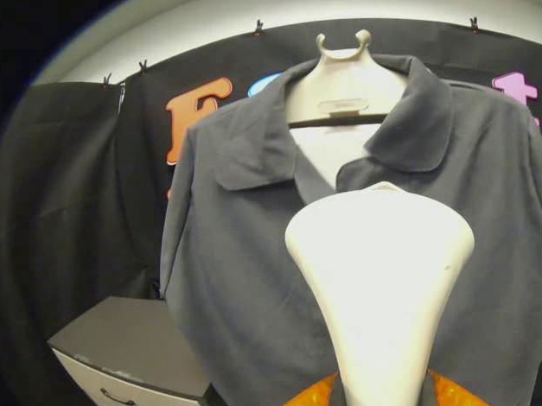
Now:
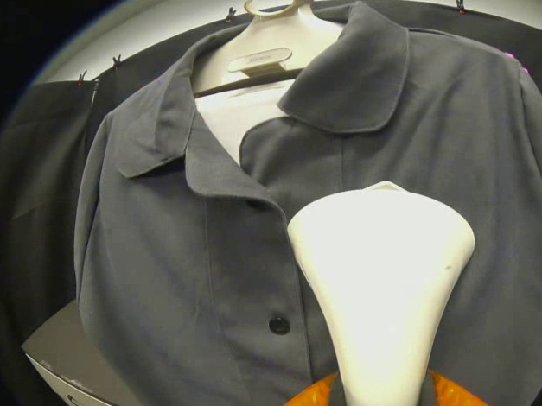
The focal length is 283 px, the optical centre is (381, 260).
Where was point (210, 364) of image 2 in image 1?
[294, 338]
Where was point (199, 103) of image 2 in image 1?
[294, 134]
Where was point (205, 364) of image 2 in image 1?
[288, 339]
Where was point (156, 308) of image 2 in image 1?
[248, 295]
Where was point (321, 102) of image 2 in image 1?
[395, 148]
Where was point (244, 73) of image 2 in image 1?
[329, 114]
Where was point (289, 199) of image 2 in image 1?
hidden
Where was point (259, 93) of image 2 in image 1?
[345, 134]
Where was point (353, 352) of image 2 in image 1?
moved
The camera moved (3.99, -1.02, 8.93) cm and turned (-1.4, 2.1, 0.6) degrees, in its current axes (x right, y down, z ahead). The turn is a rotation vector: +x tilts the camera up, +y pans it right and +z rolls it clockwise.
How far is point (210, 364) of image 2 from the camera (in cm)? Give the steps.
In image 1: (294, 338)
Lens distortion: too large to triangulate
Depth ≈ 18.9 cm
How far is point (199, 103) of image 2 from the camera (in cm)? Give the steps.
In image 1: (294, 134)
Lens distortion: too large to triangulate
Depth ≈ 14.8 cm
